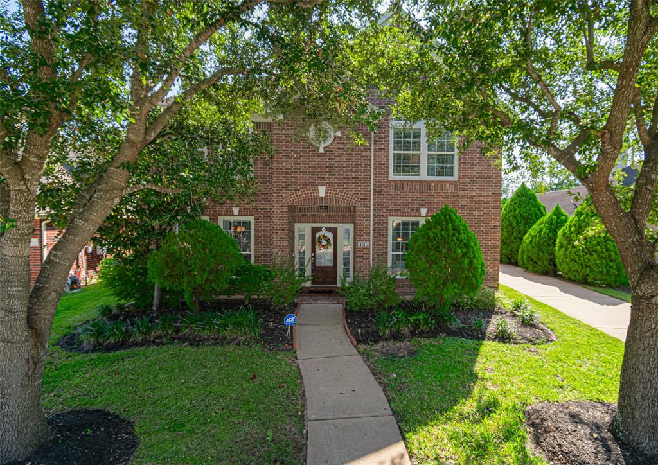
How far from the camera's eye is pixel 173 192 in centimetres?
498

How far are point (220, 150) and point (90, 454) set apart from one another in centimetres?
496

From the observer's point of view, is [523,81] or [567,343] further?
[567,343]

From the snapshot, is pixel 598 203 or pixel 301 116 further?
pixel 301 116

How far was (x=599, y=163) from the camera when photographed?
361 cm

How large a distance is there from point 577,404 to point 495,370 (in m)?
1.16

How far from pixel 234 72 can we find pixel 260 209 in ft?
17.7

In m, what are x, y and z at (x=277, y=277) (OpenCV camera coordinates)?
(-1.27, 1.13, 8.47)

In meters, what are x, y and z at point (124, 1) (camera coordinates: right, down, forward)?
(-2.11, -2.38, 3.51)

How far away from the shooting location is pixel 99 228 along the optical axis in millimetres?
6777

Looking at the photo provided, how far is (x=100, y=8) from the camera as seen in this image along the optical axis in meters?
3.62

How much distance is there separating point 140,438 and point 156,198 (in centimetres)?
353

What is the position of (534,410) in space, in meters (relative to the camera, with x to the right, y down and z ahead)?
(2.54, 2.19, 4.20)

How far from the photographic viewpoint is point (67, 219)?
5637 millimetres

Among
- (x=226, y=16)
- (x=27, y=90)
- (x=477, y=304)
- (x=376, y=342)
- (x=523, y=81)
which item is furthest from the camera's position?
(x=477, y=304)

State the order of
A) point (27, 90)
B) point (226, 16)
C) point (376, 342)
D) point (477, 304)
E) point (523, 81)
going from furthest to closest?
point (477, 304) > point (376, 342) > point (523, 81) > point (226, 16) > point (27, 90)

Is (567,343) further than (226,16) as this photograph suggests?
Yes

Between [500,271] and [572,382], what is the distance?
1144 cm

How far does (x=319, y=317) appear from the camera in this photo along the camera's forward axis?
8.04 meters

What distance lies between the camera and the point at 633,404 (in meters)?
3.54

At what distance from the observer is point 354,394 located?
4613 millimetres

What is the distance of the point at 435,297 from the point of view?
24.9ft

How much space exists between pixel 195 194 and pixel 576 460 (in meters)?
6.24
